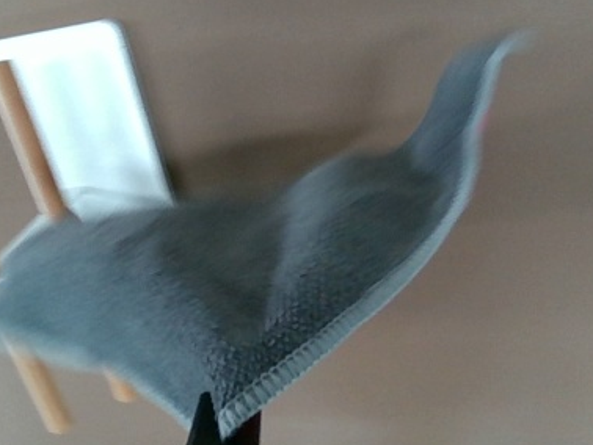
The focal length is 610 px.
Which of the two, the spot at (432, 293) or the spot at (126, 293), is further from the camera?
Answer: the spot at (432, 293)
